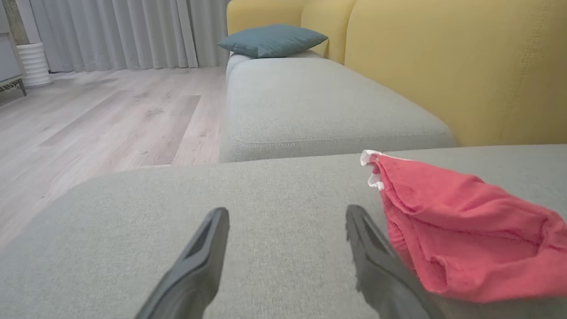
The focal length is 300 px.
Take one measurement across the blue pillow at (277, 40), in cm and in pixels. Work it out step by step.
Physical span ≈ 64.9 cm
Edges: (218, 43), (326, 38)
Apparent span = √((326 - 218)² + (43 - 38)²) = 108 px
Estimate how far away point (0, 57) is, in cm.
211.4
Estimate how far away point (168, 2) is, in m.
3.130
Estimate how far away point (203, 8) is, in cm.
322.8
